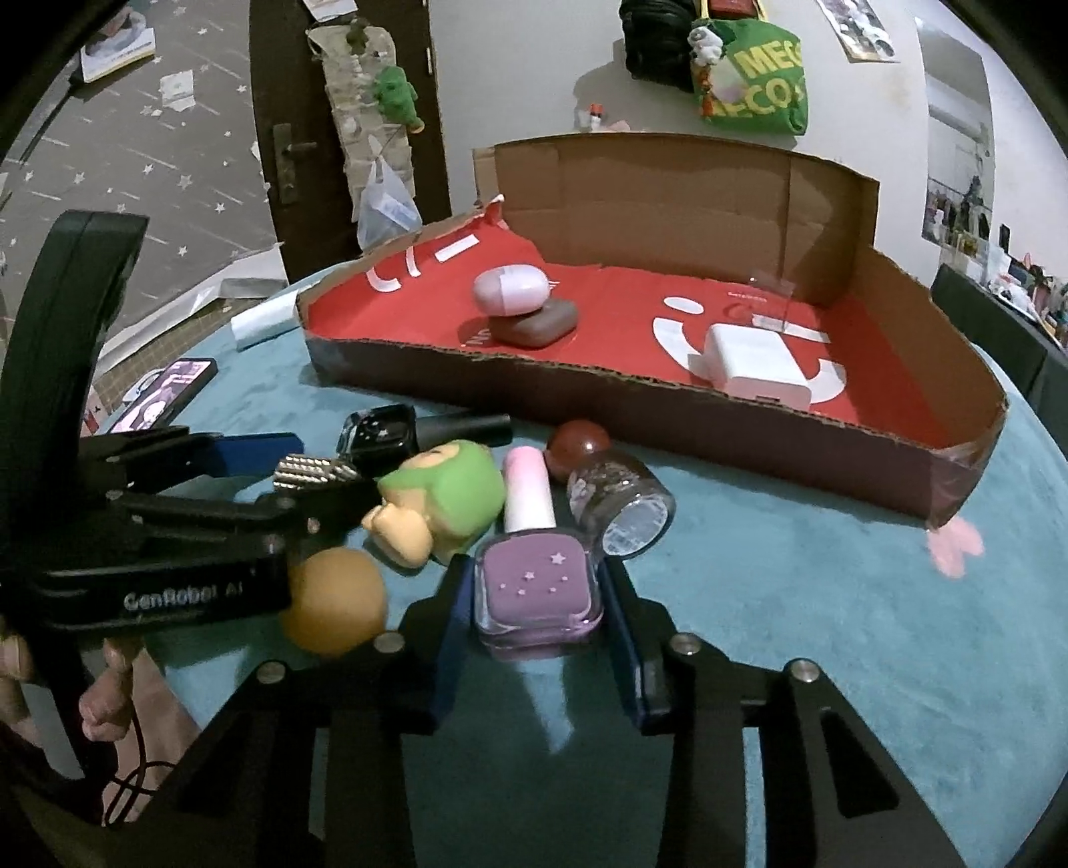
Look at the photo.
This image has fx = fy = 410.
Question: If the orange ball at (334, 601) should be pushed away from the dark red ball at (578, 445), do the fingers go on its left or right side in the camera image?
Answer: right

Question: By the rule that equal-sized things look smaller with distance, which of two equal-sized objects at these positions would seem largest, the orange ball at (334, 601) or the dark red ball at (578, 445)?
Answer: the orange ball

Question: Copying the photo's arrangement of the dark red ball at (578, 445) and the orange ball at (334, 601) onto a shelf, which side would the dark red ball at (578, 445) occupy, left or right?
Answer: right

